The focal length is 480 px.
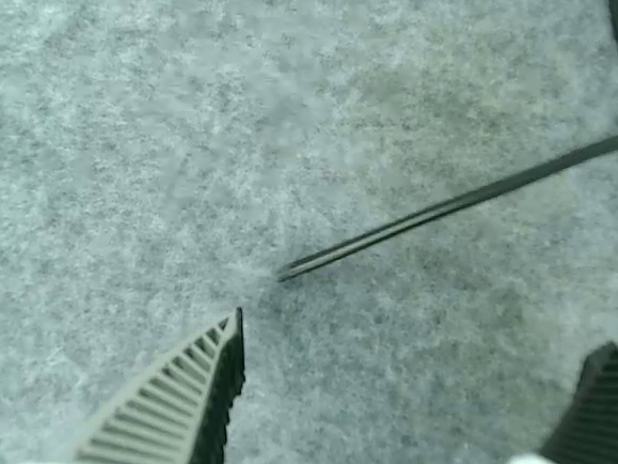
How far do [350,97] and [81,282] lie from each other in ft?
0.349

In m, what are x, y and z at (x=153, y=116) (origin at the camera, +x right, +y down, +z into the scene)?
(-0.051, -0.038, 0.157)

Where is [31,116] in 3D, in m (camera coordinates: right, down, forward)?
(-0.089, -0.037, 0.152)

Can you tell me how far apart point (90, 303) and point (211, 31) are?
3.82 inches

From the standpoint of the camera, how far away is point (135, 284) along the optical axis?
0.495ft

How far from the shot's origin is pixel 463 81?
172mm

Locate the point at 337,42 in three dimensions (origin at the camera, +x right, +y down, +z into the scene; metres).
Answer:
(0.010, -0.065, 0.167)

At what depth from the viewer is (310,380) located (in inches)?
6.07

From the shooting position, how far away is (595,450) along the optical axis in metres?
0.084

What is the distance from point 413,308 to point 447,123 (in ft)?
0.212

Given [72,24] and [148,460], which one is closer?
[148,460]

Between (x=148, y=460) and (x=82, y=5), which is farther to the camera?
(x=82, y=5)

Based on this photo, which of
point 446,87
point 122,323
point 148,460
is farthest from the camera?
point 446,87

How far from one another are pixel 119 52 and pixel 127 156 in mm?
35

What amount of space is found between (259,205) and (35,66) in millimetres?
85

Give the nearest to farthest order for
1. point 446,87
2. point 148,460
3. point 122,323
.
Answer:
point 148,460, point 122,323, point 446,87

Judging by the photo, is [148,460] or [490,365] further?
[490,365]

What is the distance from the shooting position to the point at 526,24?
17.7 centimetres

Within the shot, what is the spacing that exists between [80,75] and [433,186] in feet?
0.401

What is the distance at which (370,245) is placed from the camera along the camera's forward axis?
0.160 metres

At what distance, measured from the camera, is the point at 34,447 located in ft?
0.466

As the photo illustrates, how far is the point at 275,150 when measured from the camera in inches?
6.32

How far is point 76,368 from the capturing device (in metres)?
0.146
